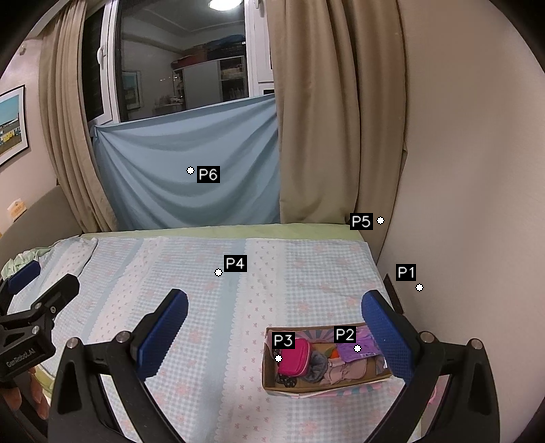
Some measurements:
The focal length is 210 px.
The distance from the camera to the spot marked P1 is 0.667 m.
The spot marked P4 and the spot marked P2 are 0.569 m apart.
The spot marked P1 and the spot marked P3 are 0.608 m apart.
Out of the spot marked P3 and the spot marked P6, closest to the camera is the spot marked P3.
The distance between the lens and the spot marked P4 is 0.793 m.
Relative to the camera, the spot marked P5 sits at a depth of 0.951 m.
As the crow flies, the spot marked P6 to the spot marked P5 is 1.053 m.
